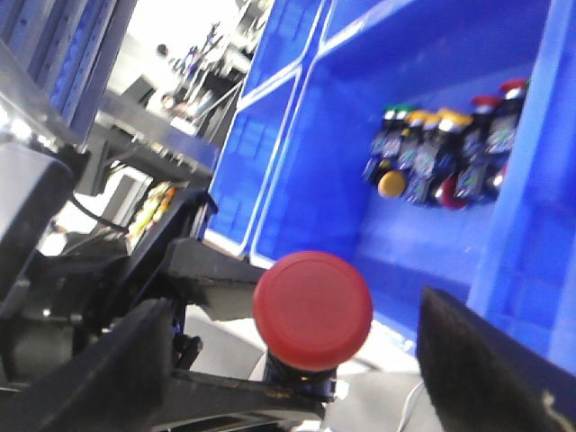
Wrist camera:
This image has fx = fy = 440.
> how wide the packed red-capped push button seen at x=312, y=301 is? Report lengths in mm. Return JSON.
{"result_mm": 34}
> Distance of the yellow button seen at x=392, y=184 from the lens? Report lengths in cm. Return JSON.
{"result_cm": 61.3}
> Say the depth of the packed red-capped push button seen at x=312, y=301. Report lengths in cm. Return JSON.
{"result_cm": 13.1}
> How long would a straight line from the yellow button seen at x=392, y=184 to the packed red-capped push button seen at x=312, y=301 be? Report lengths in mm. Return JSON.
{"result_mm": 505}
